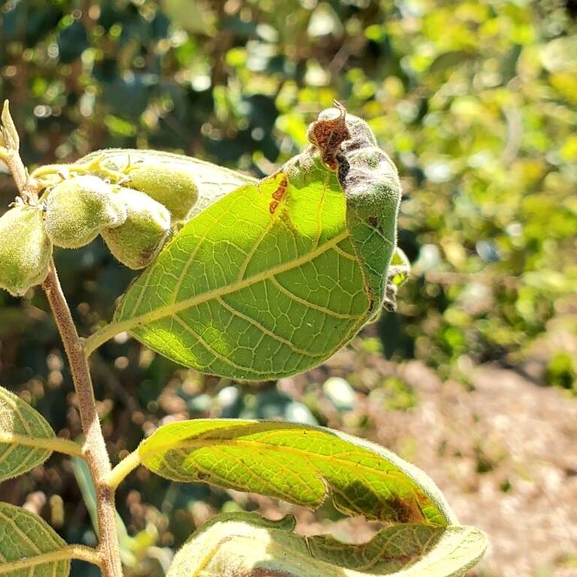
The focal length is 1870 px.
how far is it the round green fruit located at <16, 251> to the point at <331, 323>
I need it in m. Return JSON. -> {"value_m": 0.065}
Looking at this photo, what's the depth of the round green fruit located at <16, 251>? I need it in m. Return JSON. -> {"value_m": 0.378}
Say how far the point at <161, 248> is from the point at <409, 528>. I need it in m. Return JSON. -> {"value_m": 0.076}
